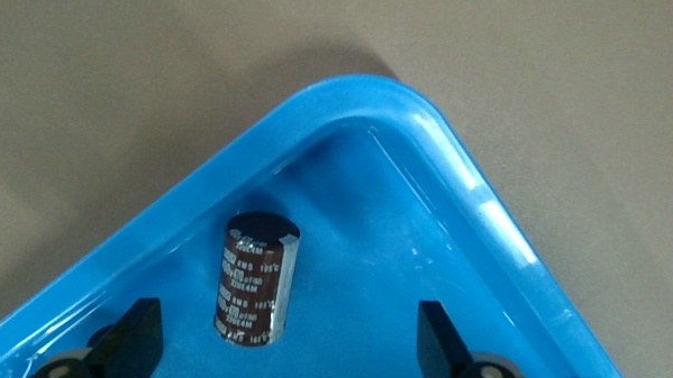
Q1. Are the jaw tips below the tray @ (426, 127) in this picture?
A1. yes

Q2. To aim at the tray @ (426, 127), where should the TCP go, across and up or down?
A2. right by 1.8 inches, up by 2.9 inches

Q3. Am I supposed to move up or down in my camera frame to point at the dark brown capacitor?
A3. up

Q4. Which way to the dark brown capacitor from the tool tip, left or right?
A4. left

